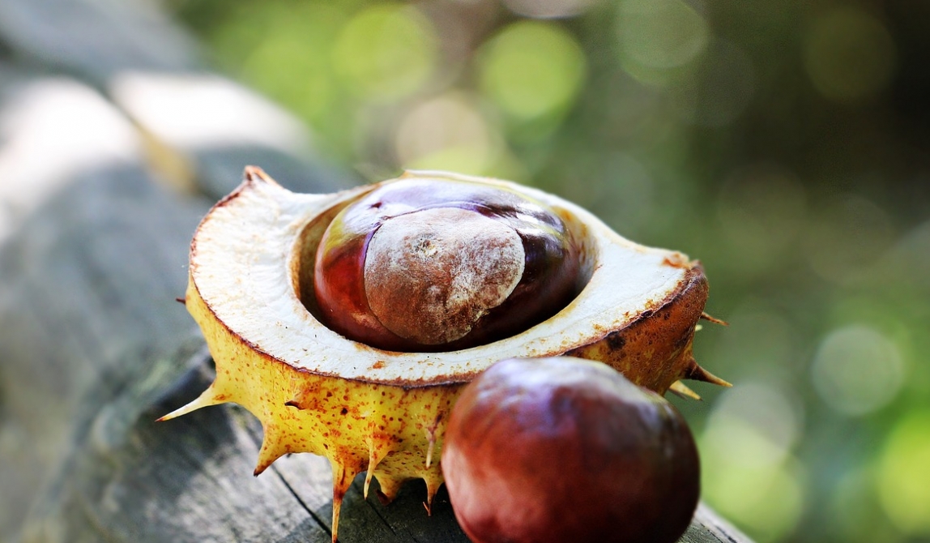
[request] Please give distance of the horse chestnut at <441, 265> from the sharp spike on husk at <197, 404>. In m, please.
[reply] The horse chestnut at <441, 265> and the sharp spike on husk at <197, 404> are 0.035 m apart.
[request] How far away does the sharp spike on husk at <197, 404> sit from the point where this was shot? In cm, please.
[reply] In camera coordinates, the sharp spike on husk at <197, 404> has a depth of 13.5 cm.
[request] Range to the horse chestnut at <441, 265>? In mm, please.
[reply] Along the camera's viewing axis, the horse chestnut at <441, 265> is 129 mm out.
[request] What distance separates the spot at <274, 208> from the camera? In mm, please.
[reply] Along the camera's viewing axis, the spot at <274, 208> is 155 mm out.
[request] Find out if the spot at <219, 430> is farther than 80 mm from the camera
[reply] yes
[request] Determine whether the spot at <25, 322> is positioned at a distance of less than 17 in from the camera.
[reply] yes
